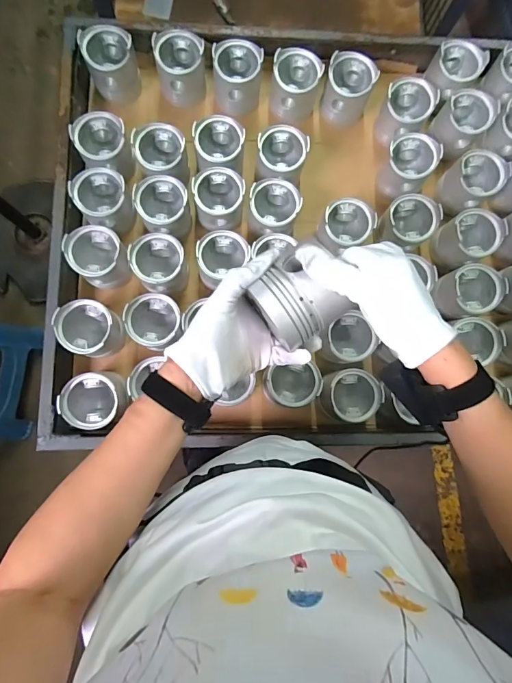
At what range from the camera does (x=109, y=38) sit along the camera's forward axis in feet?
2.215

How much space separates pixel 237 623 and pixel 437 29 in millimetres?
1638

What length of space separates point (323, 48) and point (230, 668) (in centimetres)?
88.2

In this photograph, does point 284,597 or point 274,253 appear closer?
point 284,597

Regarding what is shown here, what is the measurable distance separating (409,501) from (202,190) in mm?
1148

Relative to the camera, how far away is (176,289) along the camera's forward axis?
2.204 ft

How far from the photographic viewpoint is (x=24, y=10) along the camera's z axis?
142.3cm

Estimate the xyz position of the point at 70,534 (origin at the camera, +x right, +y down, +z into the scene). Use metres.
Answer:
(-0.143, 0.149, 0.302)

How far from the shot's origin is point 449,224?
0.672 m

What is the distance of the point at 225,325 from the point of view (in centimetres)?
36.2

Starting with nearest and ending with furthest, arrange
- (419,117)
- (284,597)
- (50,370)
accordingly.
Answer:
1. (284,597)
2. (50,370)
3. (419,117)

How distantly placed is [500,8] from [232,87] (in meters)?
1.166

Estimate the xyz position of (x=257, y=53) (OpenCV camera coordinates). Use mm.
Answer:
(3, -508, 688)

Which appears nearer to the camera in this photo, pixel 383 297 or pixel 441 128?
pixel 383 297

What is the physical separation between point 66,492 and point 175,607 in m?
0.152

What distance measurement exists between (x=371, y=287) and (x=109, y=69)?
2.112 ft

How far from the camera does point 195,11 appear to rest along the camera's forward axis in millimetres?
1253

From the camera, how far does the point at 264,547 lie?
0.989ft

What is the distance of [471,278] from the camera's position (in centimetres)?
66.1

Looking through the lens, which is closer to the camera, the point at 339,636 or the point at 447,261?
the point at 339,636

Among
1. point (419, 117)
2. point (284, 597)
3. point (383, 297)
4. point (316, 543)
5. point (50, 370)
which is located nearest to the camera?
point (284, 597)

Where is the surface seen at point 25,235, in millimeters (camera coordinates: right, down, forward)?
(-736, -340, 1247)

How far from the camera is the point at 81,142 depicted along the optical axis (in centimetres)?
66.4
